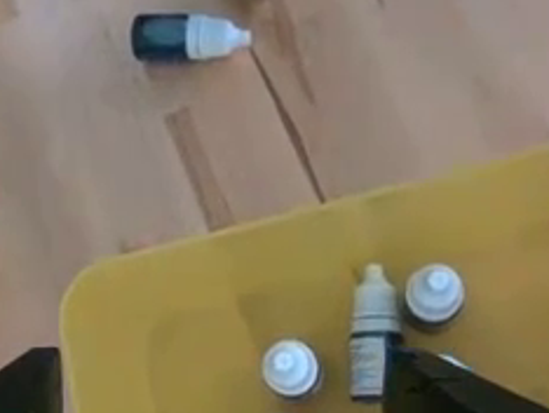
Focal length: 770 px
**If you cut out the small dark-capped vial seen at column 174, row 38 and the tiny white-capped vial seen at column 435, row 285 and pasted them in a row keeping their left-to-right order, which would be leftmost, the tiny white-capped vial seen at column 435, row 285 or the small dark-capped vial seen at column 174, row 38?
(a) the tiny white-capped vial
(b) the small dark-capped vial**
(b)

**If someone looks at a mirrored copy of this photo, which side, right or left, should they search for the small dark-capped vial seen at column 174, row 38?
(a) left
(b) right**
(b)

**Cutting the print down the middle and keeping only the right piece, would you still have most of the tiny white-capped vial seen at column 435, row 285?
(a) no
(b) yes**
(b)

